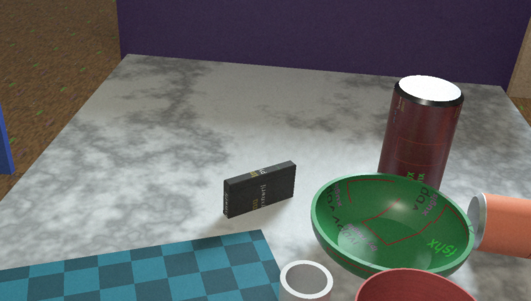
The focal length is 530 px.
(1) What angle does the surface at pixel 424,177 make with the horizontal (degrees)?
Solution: 90°.
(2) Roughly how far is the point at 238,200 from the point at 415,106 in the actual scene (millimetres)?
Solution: 187 mm.
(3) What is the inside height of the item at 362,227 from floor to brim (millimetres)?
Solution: 33 mm.
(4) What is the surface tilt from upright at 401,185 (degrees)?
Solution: 11°.
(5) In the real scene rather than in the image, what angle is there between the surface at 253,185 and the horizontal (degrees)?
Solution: 90°.
